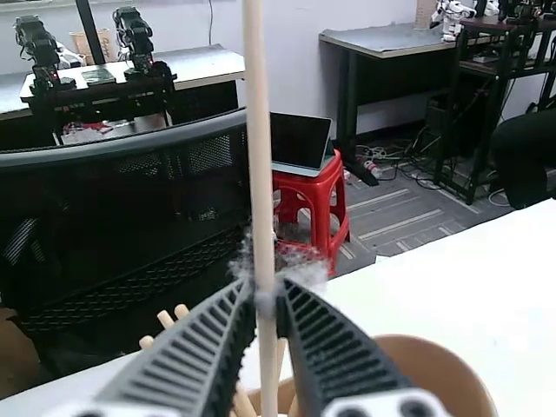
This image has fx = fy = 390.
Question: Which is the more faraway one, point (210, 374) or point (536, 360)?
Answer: Point (536, 360).

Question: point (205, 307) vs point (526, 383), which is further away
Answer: Point (526, 383).

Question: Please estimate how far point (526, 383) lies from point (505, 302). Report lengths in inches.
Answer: Approximately 3.8 in.

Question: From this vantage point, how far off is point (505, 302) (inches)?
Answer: Approximately 17.4 in.

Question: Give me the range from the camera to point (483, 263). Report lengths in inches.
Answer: Approximately 19.6 in.

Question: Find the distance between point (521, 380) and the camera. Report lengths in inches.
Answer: Approximately 14.6 in.

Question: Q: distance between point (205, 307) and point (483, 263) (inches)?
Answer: Approximately 19.0 in.

